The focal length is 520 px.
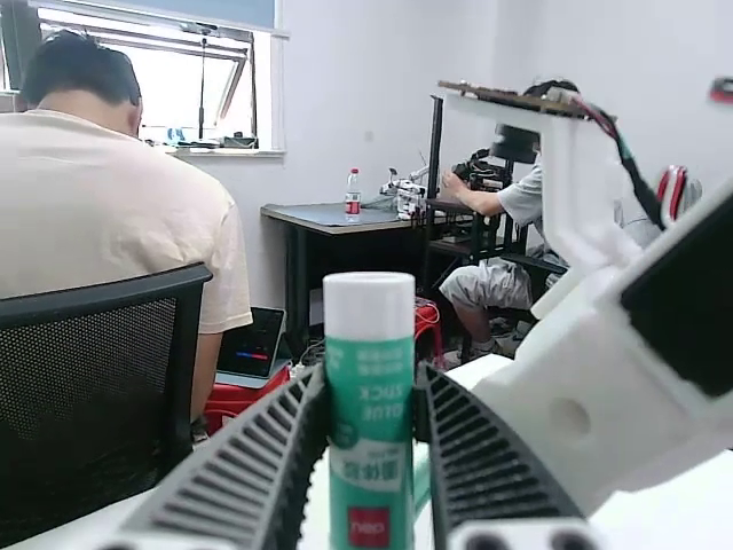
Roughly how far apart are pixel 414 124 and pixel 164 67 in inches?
47.31

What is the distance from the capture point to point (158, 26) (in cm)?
197.8

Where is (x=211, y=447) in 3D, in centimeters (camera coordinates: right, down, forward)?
(-2.8, 3.1, 9.4)

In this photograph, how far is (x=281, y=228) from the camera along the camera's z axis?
2.391 m

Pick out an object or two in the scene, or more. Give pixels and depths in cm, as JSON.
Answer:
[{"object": "cylindrical plastic glue stick", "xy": [369, 425], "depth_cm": 11.2}]

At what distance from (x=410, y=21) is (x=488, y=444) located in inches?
107.52

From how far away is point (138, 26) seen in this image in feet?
6.357

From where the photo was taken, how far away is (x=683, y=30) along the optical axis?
79.98 inches

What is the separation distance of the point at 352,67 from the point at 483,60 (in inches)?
31.10

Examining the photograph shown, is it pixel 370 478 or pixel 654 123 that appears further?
pixel 654 123

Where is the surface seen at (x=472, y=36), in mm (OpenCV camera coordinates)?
(542, -1248, 2693)

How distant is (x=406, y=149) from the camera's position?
2.655 metres

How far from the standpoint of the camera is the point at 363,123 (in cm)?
249.7

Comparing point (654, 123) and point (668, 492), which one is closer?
point (668, 492)

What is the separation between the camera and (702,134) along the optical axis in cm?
202.9

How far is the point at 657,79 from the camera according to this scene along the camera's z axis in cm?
212.2

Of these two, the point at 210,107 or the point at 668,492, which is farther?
the point at 210,107

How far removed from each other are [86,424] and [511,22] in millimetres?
2644
